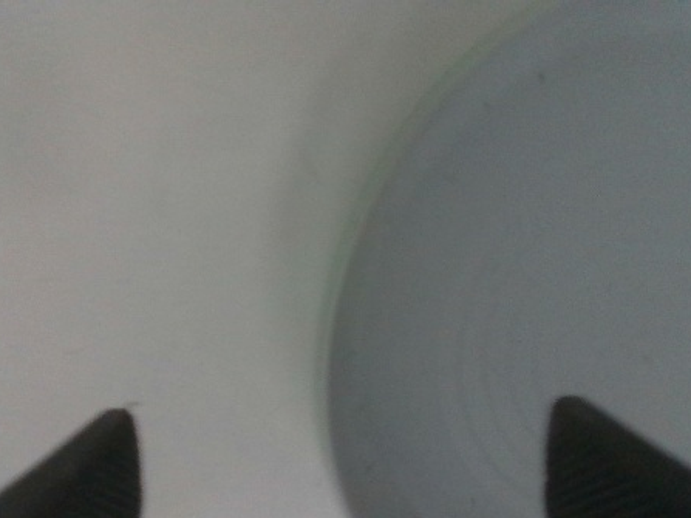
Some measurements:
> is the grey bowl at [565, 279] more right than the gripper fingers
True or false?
true
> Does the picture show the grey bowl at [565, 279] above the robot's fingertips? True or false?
true
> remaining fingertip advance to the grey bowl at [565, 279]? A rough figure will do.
3 in
